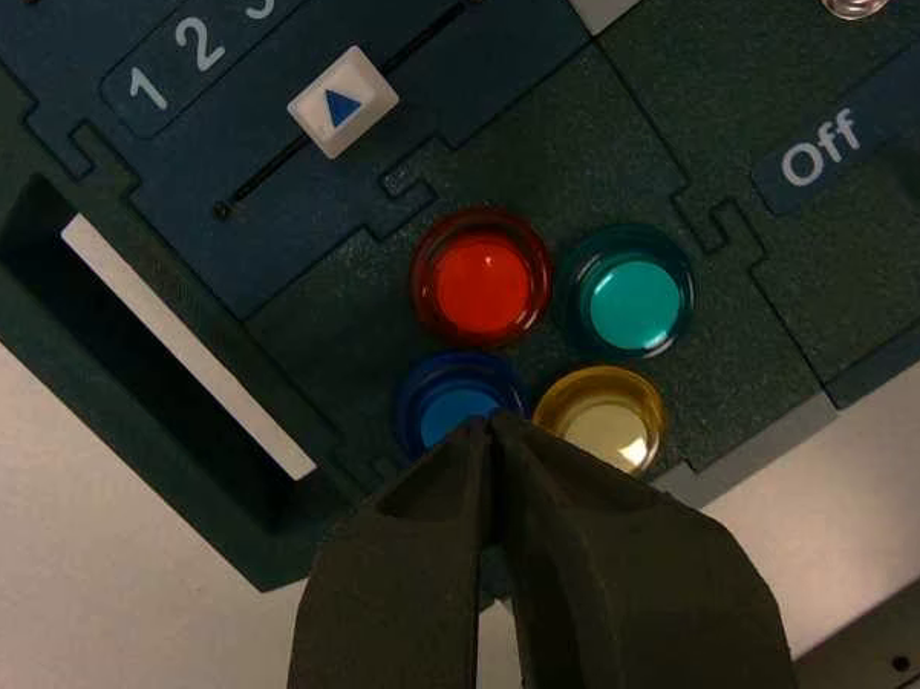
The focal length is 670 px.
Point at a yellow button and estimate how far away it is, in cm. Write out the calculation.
Pixel: (600, 418)
Edge pixels: (553, 384), (663, 439)
Span in pixels = sqrt((663 - 553)^2 + (439 - 384)^2) = 123 px
True span: about 2.9 cm
Distance = focal length * true span / span in pixels = 670 * 2.9 / 123 = 15.8 cm
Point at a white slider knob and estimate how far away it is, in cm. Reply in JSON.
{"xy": [342, 103], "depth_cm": 12.3}
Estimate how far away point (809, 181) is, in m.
0.144
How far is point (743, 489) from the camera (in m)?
0.259
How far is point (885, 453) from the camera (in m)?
0.256
